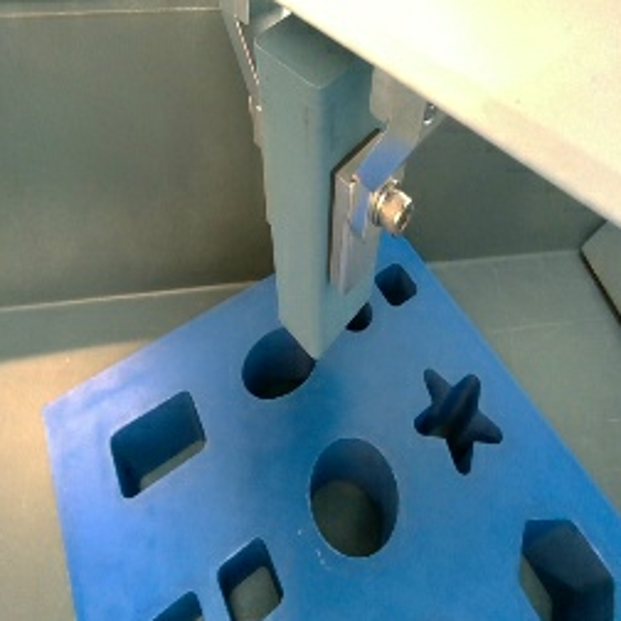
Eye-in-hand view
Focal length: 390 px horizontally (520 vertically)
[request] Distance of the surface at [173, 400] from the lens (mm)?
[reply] 205
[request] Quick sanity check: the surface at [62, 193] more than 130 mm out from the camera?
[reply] Yes.
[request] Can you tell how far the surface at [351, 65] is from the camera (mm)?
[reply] 99
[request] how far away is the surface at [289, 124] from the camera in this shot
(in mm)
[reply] 108
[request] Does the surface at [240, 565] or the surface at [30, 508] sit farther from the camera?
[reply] surface at [30, 508]
